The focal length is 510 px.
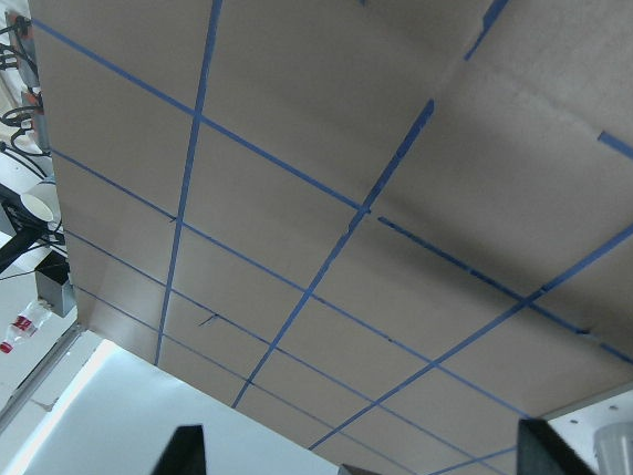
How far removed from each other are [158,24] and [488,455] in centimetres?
94.6

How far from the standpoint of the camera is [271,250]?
0.80 metres

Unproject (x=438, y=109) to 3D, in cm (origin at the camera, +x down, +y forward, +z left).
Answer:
(-12.7, 51.3, -12.1)

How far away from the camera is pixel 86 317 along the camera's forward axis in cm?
133.9

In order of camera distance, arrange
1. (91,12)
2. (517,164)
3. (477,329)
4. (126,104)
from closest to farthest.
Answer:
(517,164)
(91,12)
(126,104)
(477,329)

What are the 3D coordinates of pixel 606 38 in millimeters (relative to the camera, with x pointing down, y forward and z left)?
(-158, 408, -231)

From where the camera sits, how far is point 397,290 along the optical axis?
0.75m

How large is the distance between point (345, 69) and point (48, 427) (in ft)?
7.61

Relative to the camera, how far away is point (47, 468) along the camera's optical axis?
7.110ft

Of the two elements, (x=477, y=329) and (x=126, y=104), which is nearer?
(x=126, y=104)

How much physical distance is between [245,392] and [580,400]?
2.583 ft

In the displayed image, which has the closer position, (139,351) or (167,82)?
(167,82)

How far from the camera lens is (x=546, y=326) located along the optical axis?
2.216 ft

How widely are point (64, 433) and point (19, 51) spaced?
1974mm

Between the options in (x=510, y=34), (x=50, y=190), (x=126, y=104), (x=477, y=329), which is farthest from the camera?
(x=50, y=190)

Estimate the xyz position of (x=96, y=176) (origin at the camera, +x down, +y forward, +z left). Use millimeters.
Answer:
(-99, 843, 358)

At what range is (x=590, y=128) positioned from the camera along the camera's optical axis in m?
0.47

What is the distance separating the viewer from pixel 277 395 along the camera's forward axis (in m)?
1.21

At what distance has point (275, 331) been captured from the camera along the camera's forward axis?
0.99 m

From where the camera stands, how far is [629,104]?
43.7 centimetres

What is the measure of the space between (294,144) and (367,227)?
0.15 meters

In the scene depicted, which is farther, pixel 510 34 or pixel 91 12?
pixel 91 12

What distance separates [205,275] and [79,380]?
1759mm
